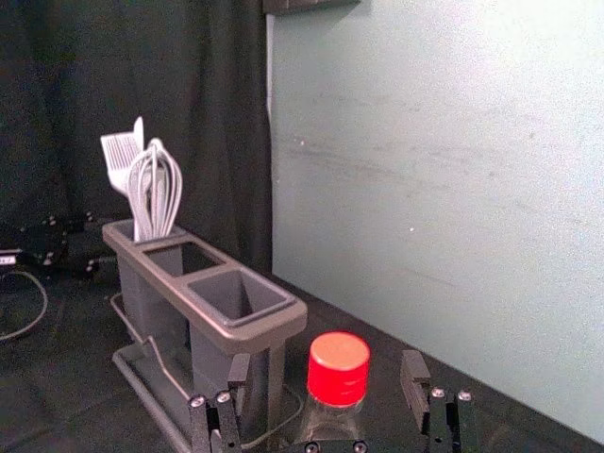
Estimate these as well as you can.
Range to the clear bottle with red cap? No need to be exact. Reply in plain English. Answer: The camera is 17 cm from the clear bottle with red cap.
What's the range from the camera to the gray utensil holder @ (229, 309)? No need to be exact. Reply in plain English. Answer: 28 cm.
